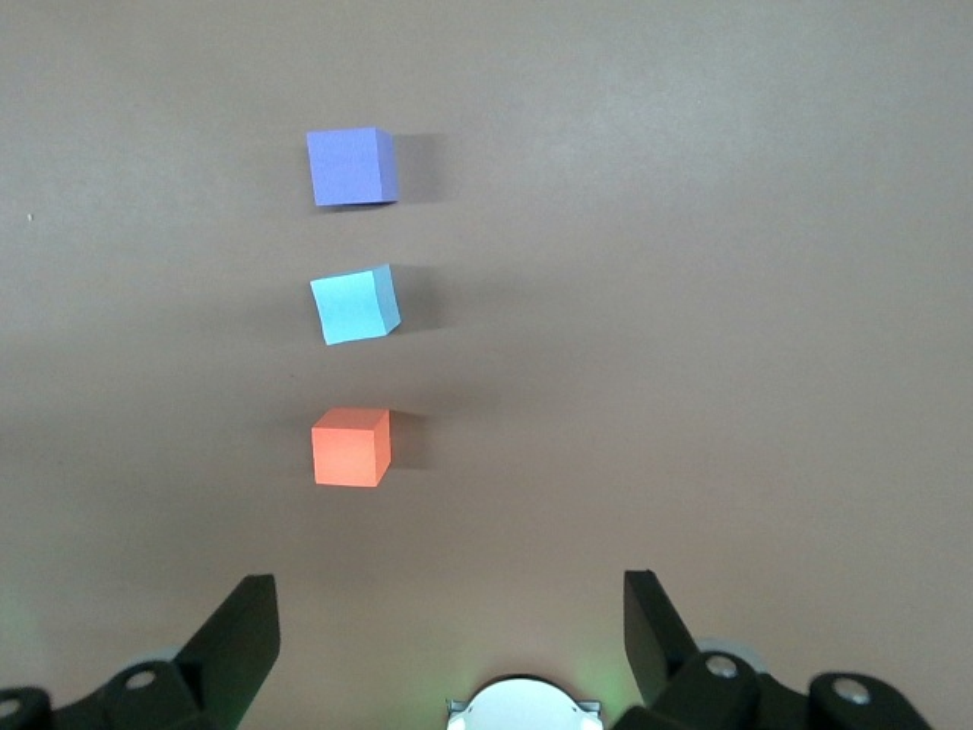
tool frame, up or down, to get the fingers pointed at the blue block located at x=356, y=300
Up
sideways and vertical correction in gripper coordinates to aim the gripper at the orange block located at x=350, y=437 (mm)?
Left by 121mm, down by 55mm
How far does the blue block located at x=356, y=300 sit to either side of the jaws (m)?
Left by 0.102m
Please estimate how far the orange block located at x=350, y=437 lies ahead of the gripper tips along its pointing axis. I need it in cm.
40.4cm
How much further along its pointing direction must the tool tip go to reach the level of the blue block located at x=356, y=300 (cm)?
35.9cm
